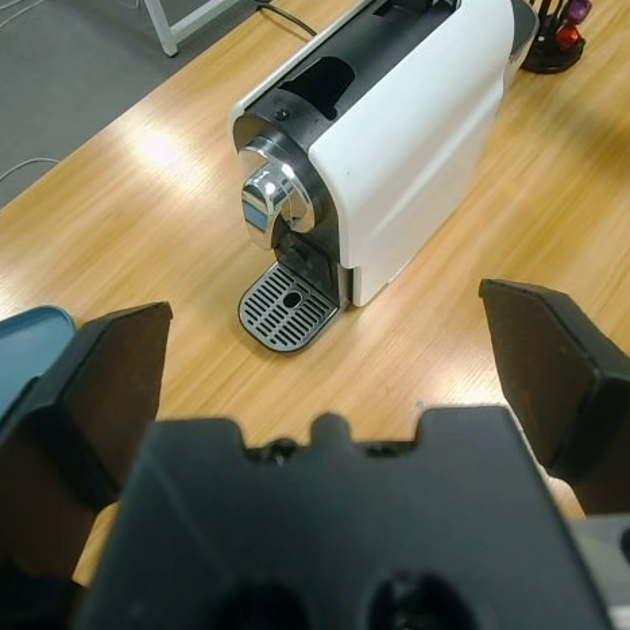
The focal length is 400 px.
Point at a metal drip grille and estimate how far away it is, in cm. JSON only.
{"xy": [285, 312], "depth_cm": 39.1}
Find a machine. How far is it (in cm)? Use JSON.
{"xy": [360, 138], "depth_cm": 22.6}
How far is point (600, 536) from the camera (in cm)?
4.7
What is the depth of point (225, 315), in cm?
41.9
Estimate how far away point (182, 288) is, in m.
0.43
